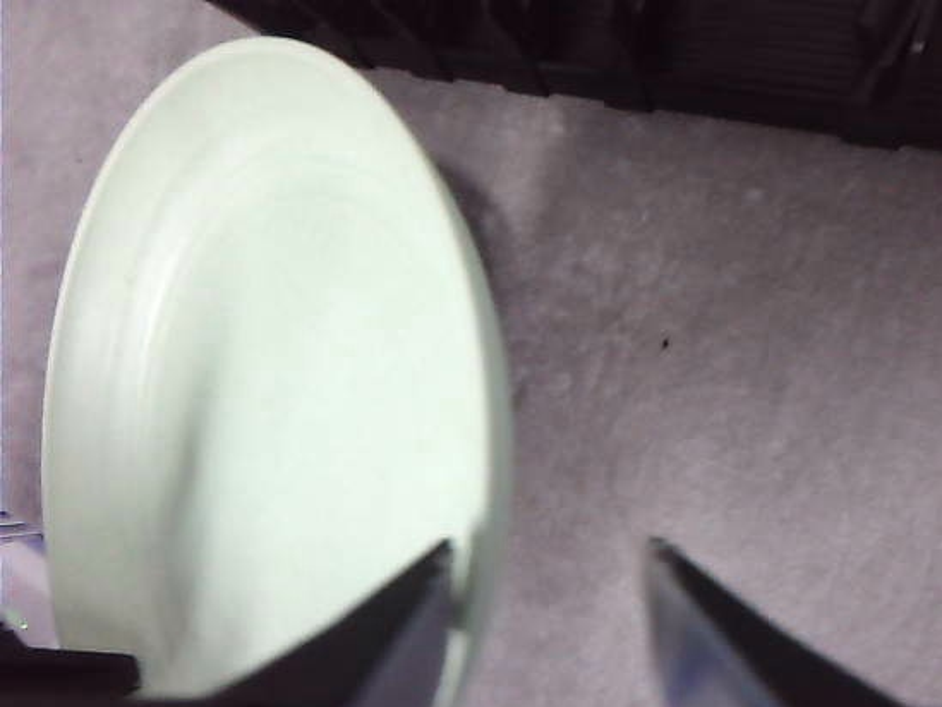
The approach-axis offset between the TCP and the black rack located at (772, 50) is 262 mm.
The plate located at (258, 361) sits 134 mm from the gripper's fingertips.
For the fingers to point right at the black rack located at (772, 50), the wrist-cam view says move up.
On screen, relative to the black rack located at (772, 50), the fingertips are lower.
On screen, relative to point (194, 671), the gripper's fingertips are higher.
